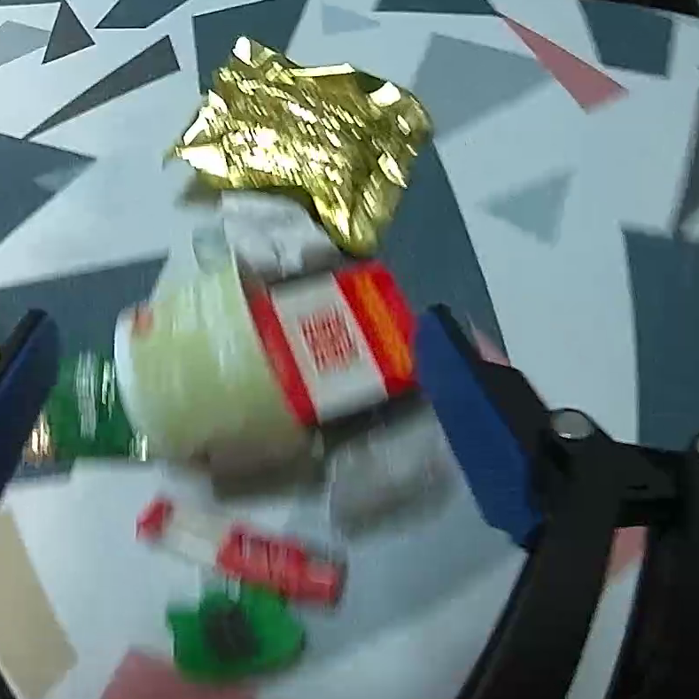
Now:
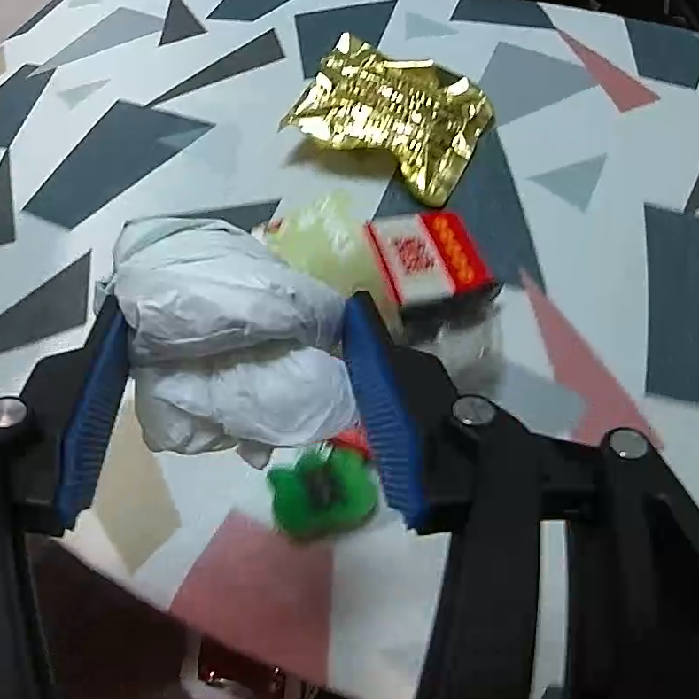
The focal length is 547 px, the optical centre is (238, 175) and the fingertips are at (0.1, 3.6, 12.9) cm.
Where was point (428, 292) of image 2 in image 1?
[350, 392]
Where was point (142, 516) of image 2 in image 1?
[33, 649]
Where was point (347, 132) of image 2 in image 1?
[247, 163]
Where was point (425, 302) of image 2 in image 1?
[347, 408]
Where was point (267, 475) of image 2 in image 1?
[166, 615]
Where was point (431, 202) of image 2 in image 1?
[357, 250]
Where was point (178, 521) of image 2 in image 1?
[74, 656]
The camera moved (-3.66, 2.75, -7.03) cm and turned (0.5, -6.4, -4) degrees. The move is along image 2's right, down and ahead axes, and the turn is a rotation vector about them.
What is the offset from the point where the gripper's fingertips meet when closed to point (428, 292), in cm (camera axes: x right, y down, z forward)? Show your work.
Match in image 1: (350, 392)
Lens distortion: significant, but it mostly cancels in the depth
With the camera's turn undone = (350, 392) rotated by (-0.5, 6.4, 4) degrees = (400, 413)
Disparity in y = 413 - 292 = 121 px
Pixels from centre = 413 - 175 = 238 px
Depth = (focal length * move down - pixels from centre * move ahead) / disparity = (547 * 2.75 - 238 * (-7.03)) / 121 = (1504.25 - (-1673.14)) / 121 = 3177.39 / 121 = 26.3 cm
Right of the camera ~ 9.7 cm
Down from the camera ~ 6.0 cm
Offset = (right, down, depth) - fingertips = (9.7, 6.0, 26.3) - (0.1, 3.6, 12.9) = (9.6, 2.4, 13.4) cm
Is that point where the fingertips would close? no
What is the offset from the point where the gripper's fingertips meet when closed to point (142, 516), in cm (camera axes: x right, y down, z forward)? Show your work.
Match in image 1: (33, 649)
Lens distortion: too large to triangulate
Estimated depth ~ 23.6 cm
Right of the camera ~ -4.9 cm
Down from the camera ~ 17.4 cm
Offset = (right, down, depth) - fingertips = (-4.9, 17.4, 23.6) - (0.1, 3.6, 12.9) = (-5.0, 13.8, 10.7) cm
Is that point where the fingertips would close? no
